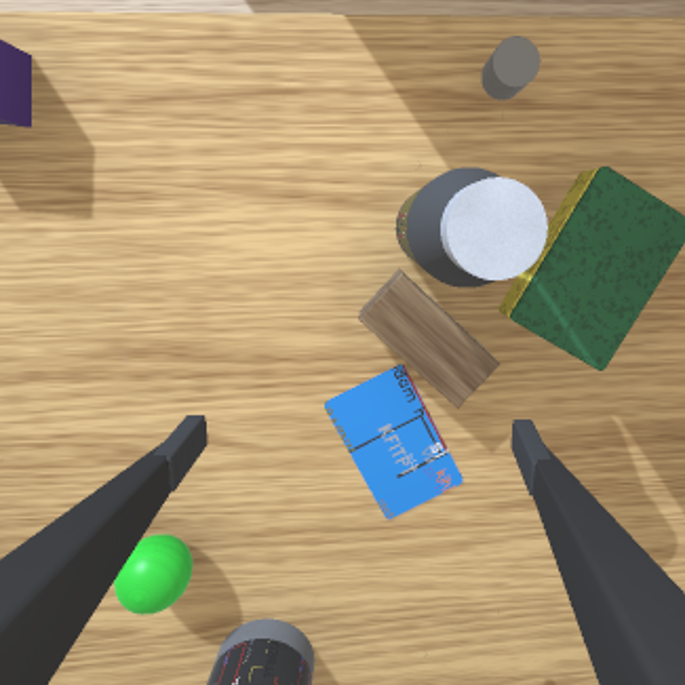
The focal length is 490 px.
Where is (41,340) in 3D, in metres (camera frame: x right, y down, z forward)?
(-0.166, -0.005, 0.300)

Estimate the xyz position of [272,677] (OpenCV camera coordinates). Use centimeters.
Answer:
(-3.4, 18.2, 29.9)

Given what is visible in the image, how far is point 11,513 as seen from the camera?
32.7 cm

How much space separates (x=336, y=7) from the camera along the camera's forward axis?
2.724 feet

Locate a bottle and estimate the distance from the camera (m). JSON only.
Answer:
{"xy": [475, 228], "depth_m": 0.135}

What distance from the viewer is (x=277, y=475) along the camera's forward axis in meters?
0.312

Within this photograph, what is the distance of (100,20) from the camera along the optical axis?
0.255 meters

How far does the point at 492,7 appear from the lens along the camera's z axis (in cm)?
80.9

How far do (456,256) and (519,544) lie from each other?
248mm

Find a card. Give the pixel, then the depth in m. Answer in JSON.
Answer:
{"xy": [395, 441], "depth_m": 0.302}

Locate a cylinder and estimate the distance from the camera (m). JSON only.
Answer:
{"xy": [511, 68], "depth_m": 0.222}

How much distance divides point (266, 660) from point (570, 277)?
276 mm

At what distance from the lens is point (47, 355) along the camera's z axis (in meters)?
0.302

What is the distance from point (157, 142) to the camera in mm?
269

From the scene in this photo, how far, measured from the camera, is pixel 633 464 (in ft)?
0.976

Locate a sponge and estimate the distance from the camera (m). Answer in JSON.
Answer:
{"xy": [597, 266], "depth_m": 0.240}

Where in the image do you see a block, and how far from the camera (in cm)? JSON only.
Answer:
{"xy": [426, 338], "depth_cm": 25.6}

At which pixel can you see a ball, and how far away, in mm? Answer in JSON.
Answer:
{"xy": [154, 574], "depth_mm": 291}
